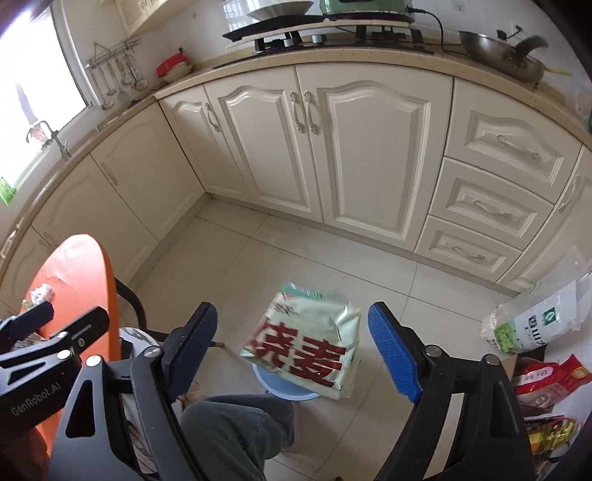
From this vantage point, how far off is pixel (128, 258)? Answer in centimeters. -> ~98cm
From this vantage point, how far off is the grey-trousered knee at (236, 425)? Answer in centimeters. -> ~29cm
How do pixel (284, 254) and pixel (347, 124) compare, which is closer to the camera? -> pixel (347, 124)
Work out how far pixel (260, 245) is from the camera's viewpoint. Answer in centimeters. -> ~107cm
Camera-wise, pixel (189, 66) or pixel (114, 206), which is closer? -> pixel (114, 206)
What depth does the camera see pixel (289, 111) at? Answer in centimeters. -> ~60cm
